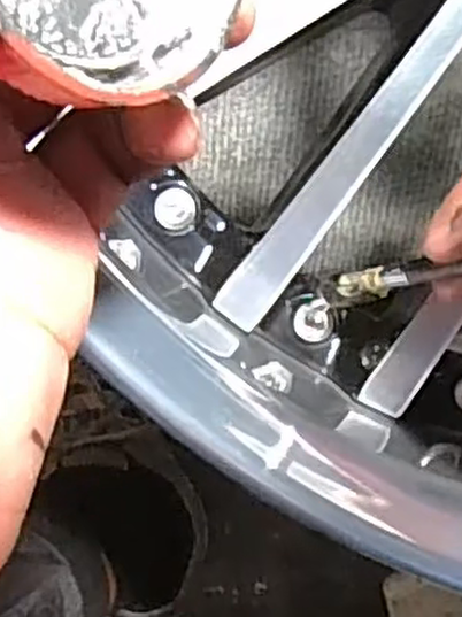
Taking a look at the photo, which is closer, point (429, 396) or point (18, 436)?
point (18, 436)

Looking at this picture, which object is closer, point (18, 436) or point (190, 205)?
point (18, 436)

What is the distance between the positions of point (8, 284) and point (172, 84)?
45mm

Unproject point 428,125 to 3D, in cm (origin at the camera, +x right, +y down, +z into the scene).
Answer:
(6.0, -5.6, 25.8)

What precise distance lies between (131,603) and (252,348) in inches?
12.91

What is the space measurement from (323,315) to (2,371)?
0.15 metres

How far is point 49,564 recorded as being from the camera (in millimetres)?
429

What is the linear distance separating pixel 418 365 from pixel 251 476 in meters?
0.07

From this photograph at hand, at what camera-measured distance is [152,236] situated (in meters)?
0.26

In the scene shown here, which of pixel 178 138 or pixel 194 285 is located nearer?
pixel 178 138

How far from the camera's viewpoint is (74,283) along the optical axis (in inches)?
5.68

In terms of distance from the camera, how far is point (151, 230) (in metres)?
0.26

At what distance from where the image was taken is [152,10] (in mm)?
117

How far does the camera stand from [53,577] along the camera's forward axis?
424 millimetres

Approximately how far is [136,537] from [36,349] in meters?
0.42

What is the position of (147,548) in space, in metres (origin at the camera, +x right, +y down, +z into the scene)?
(-0.052, 0.147, 0.537)

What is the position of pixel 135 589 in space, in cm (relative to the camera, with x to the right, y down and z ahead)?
(-5.8, 16.9, 53.1)

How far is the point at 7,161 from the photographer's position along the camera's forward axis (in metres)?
0.14

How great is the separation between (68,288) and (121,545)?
0.41 metres

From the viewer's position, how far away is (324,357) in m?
0.27

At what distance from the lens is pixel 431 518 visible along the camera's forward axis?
221mm
